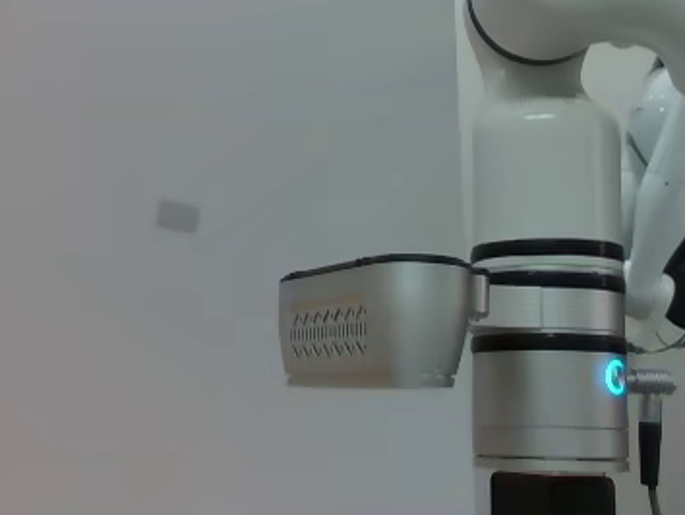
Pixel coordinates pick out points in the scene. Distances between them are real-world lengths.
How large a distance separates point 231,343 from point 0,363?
17.2 cm

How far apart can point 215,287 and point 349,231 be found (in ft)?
0.34

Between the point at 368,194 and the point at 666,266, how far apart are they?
131.5 centimetres

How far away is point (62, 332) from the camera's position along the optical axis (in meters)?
0.86

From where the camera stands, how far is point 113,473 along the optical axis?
864 mm

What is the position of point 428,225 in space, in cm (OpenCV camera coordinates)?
(6.0, -2.2, 82.6)

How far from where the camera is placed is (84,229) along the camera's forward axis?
85.1 centimetres

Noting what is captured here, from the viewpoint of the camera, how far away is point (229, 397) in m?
0.85

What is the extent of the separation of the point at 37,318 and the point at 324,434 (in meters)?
0.23

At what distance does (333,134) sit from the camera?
0.83 meters

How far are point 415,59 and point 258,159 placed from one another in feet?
0.43

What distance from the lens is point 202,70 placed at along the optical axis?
0.83m

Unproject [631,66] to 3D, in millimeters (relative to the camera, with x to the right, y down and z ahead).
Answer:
(603, -399, 2475)

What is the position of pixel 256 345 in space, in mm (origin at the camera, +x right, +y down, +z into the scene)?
(-62, 63, 846)

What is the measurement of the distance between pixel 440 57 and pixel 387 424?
0.26 metres

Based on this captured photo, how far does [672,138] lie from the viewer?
1.84 m

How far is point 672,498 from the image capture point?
2.58 meters

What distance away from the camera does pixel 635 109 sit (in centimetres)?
204.7
